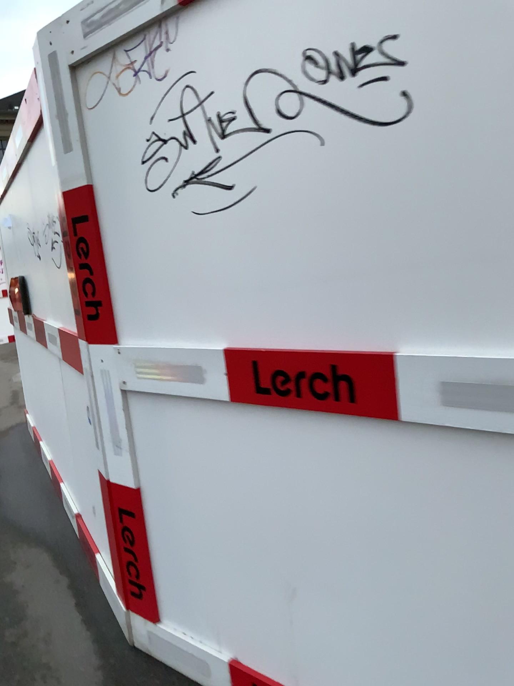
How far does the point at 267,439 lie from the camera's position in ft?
4.91

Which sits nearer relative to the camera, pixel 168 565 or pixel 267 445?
pixel 267 445

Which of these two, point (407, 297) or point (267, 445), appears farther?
point (267, 445)

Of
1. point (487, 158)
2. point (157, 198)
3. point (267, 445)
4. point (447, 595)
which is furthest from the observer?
point (157, 198)

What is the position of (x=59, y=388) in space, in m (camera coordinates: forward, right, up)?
(2.84, -0.99, -0.27)

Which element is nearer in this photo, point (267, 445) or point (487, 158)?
point (487, 158)

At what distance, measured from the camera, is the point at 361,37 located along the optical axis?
112 centimetres

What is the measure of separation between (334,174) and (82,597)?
2157mm

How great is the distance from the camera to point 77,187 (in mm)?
1866

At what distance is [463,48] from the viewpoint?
39.5 inches

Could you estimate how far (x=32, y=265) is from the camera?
3670mm

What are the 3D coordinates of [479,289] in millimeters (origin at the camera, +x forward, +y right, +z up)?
(1061, 417, 86)

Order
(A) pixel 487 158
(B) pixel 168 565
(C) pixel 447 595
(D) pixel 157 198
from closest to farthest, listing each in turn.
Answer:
1. (A) pixel 487 158
2. (C) pixel 447 595
3. (D) pixel 157 198
4. (B) pixel 168 565

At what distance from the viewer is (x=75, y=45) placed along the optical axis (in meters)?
1.68

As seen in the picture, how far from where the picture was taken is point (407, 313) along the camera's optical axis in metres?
1.17

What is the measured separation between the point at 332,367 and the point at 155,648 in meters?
1.37

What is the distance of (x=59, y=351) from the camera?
2.52 metres

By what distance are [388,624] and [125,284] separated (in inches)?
46.7

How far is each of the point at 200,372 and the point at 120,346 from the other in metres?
0.36

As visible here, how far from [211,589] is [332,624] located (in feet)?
1.49

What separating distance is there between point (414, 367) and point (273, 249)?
445 millimetres

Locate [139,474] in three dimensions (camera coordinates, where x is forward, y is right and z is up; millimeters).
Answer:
(1909, -392, -466)

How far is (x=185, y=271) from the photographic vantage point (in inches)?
62.2
